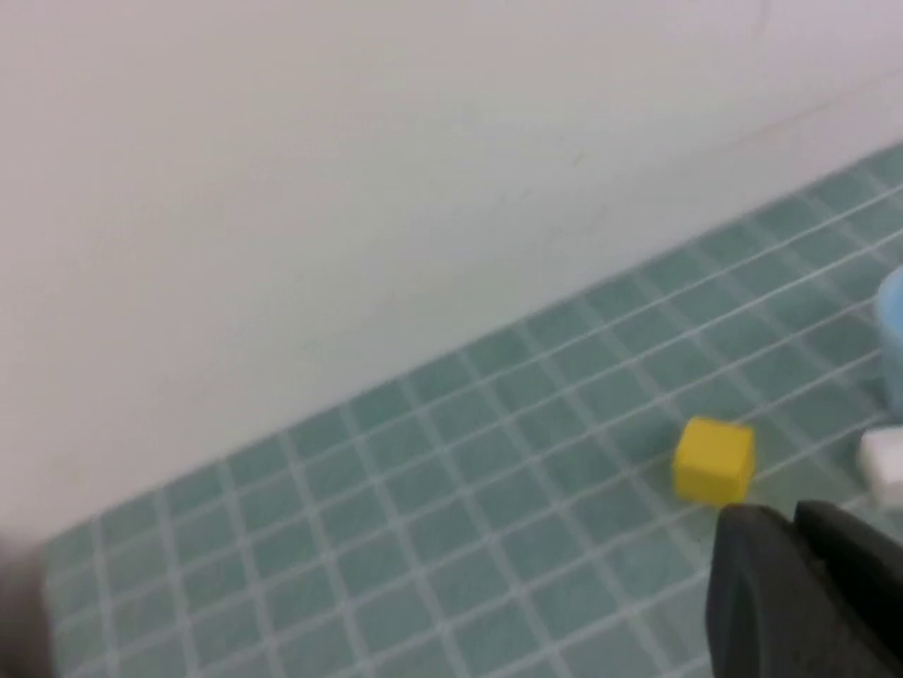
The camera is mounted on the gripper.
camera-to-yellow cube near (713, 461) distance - 48 centimetres.
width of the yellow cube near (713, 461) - 5 centimetres.
